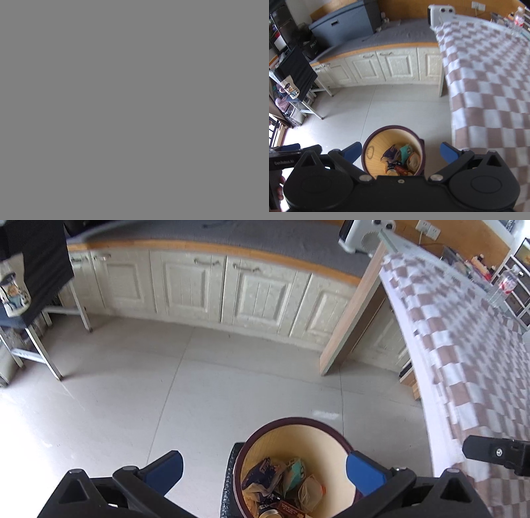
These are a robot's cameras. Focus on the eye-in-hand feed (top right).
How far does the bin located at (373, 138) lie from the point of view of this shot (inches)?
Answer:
Approximately 19.1 inches.
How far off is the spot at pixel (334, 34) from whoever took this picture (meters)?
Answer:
I'd say 0.914 meters.
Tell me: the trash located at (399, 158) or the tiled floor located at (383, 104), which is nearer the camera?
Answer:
The closer one is the trash.
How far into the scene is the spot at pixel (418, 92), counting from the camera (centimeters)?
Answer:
Depth: 116.9 centimeters.
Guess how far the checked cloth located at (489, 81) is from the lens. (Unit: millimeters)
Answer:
That's 232 millimeters.
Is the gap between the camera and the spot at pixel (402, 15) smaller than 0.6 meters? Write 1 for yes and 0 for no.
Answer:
0
